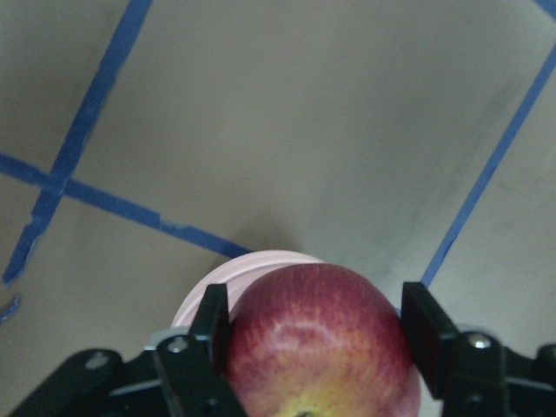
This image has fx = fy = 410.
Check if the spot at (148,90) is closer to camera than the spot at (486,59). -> Yes
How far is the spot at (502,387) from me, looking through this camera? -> 0.086 metres
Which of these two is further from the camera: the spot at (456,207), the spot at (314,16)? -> The spot at (456,207)
